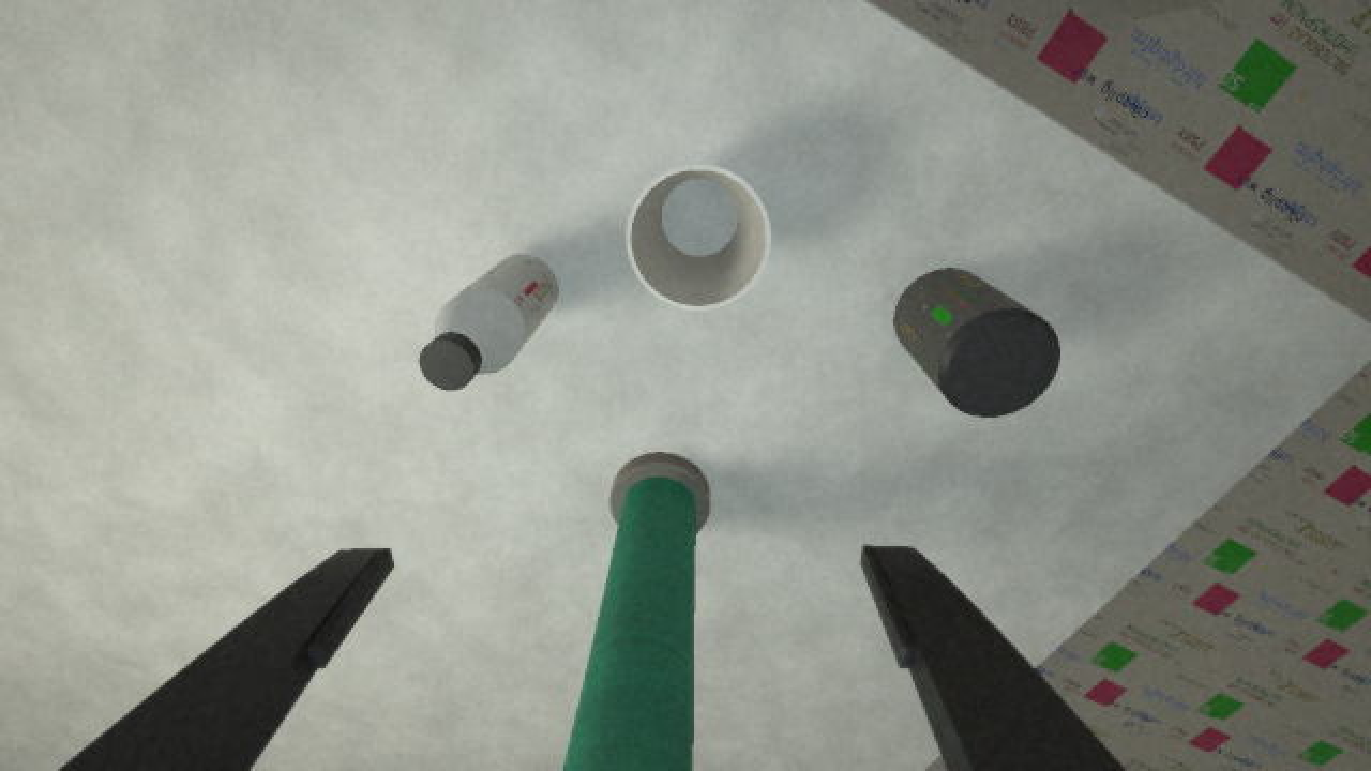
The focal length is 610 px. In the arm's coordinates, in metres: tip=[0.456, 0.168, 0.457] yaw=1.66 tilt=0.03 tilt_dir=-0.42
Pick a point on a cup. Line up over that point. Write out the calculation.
Cup: at (699, 236)
Going straight down, the gripper lands at: (685, 222)
Error right in the picture ≈ 0.010 m
Error up in the picture ≈ -0.011 m
Picture right, in the arm's axes = (cos(yaw), sin(yaw)) = (cos(1.66), sin(1.66)) = (-0.089, 0.996)
Picture up, in the arm's axes = (-sin(yaw), cos(yaw)) = (-0.996, -0.089)
Move = error right · picture right + error up · picture up = 0.010 · (-0.089, 0.996) + (-0.011) · (-0.996, -0.089) = (0.010, 0.011) m
New position = tip + move = (0.456, 0.168) + (0.010, 0.011) = (0.466, 0.179) m
Distance to move = √(0.010² + 0.011²) = 0.015 m
Lined up before moving (within 0.02 m)? 0.015 < 0.02, so yes
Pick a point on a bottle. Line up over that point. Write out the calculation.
Bottle: at (489, 322)
Going straight down, the gripper lands at: (685, 222)
Error right in the picture ≈ -0.113 m
Error up in the picture ≈ -0.035 m
Picture right, in the arm's axes = (cos(yaw), sin(yaw)) = (cos(1.66), sin(1.66)) = (-0.089, 0.996)
Picture up, in the arm's axes = (-sin(yaw), cos(yaw)) = (-0.996, -0.089)
Move = error right · picture right + error up · picture up = -0.113 · (-0.089, 0.996) + (-0.035) · (-0.996, -0.089) = (0.045, -0.109) m
New position = tip + move = (0.456, 0.168) + (0.045, -0.109) = (0.501, 0.059) m
Distance to move = √(0.045² + (-0.109)²) = 0.118 m
Lined up before moving (within 0.02 m)? 0.118 ≥ 0.02, so no
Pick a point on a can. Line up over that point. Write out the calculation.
Can: at (975, 343)
Going straight down, the gripper lands at: (685, 222)
Error right in the picture ≈ 0.180 m
Error up in the picture ≈ -0.057 m
Picture right, in the arm's axes = (cos(yaw), sin(yaw)) = (cos(1.66), sin(1.66)) = (-0.089, 0.996)
Picture up, in the arm's axes = (-sin(yaw), cos(yaw)) = (-0.996, -0.089)
Move = error right · picture right + error up · picture up = 0.180 · (-0.089, 0.996) + (-0.057) · (-0.996, -0.089) = (0.041, 0.184) m
New position = tip + move = (0.456, 0.168) + (0.041, 0.184) = (0.497, 0.352) m
Distance to move = √(0.041² + 0.184²) = 0.189 m
Lined up before moving (within 0.02 m)? 0.189 ≥ 0.02, so no
